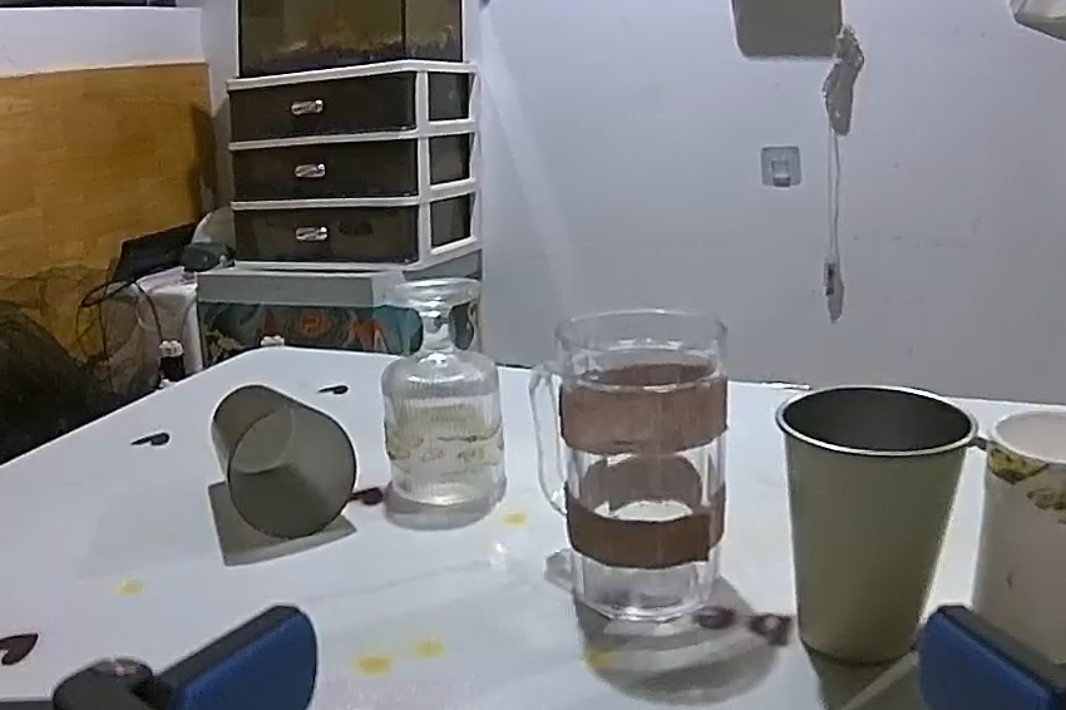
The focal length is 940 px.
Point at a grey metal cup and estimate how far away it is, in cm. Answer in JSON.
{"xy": [873, 460], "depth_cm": 33.9}
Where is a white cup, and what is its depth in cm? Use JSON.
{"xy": [1061, 472], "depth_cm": 32.5}
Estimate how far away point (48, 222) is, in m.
1.20
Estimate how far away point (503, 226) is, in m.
1.43
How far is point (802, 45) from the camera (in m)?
1.21
